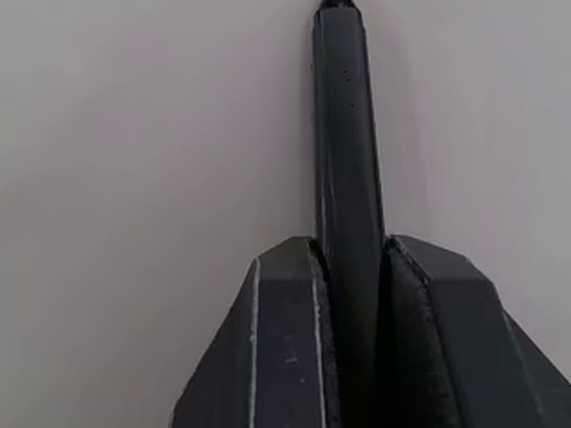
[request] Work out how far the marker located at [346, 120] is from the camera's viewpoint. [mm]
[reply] I'd say 106 mm.
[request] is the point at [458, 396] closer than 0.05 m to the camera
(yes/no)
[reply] No.
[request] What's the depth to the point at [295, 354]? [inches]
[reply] Maybe 2.6 in.
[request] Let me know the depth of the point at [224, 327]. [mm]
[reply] Its depth is about 73 mm.
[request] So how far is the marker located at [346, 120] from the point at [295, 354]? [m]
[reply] 0.048 m
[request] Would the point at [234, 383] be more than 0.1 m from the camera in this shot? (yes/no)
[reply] No.
